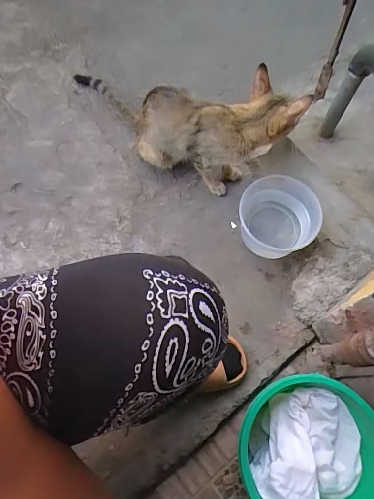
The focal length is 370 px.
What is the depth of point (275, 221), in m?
0.642
